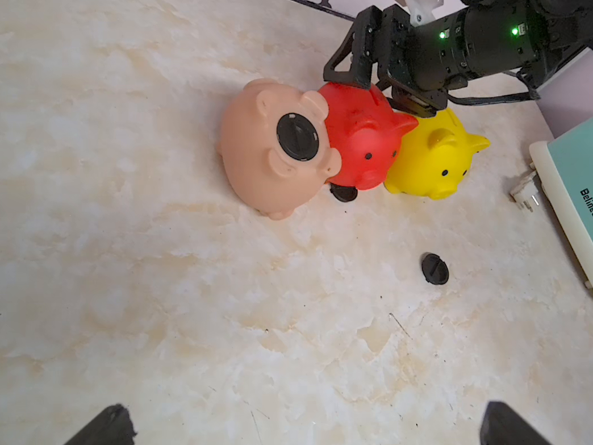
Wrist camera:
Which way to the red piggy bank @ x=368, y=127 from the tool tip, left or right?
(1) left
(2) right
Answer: 2
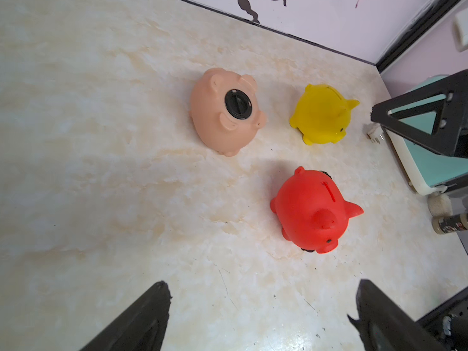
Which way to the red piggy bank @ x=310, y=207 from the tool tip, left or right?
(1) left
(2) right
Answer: 2
